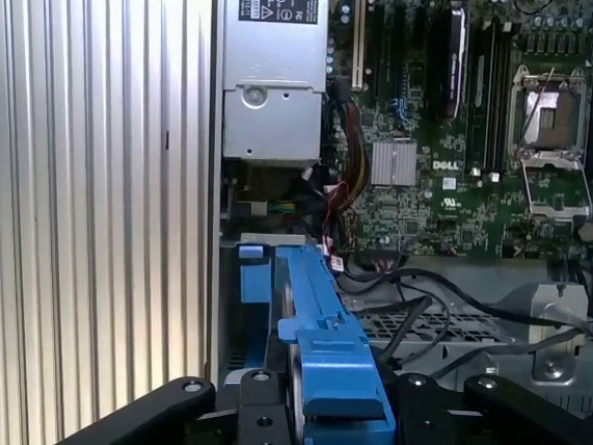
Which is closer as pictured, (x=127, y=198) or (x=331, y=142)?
(x=331, y=142)

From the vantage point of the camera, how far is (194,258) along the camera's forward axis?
0.449m

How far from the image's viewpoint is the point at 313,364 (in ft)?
0.340

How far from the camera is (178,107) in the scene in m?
0.435

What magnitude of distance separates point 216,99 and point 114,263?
26.6 centimetres

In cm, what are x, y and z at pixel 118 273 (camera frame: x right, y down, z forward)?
(-19.6, 5.7, 44.6)

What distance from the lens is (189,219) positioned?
44.6 centimetres

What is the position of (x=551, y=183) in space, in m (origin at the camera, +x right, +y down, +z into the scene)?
(0.264, -0.040, 0.430)

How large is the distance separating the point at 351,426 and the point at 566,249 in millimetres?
435

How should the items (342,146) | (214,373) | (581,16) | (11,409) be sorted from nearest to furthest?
(214,373) < (342,146) < (581,16) < (11,409)

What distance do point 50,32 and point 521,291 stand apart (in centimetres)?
53.4

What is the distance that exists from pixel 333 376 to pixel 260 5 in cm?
24.0

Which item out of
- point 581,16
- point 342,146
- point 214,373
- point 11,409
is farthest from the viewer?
point 11,409

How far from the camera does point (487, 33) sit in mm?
405

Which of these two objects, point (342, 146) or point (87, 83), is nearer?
point (342, 146)

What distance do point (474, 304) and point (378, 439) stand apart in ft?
1.207

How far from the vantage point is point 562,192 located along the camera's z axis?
0.431 m

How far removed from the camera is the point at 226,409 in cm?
10.5

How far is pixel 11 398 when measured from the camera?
1.491 feet

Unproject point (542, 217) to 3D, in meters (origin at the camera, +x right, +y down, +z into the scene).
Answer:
(0.251, -0.005, 0.425)

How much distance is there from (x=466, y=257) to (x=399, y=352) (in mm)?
143

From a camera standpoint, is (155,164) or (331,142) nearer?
(331,142)

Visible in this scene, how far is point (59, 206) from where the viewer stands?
440 mm
